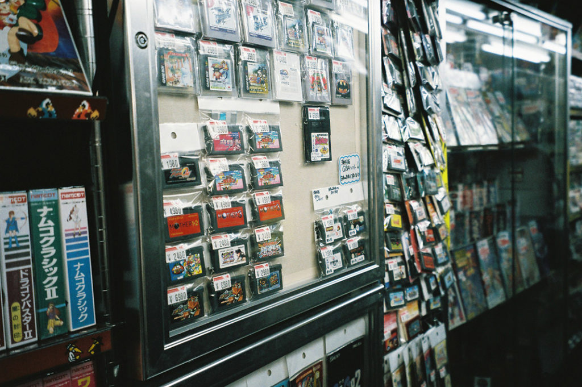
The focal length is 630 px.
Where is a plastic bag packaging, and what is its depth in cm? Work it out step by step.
Position in the image: (175, 63)
Edge pixels: (169, 33), (182, 92)
Apparent span = sqrt((182 - 169)**2 + (92 - 33)**2) = 60 px
True span ~ 7.5 cm
Distance from the camera = focal length * true span / apparent span = 630 * 7.5 / 60 = 78.8 cm
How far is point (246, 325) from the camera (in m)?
0.86
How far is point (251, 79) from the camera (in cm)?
89.7
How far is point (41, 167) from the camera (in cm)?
72.3
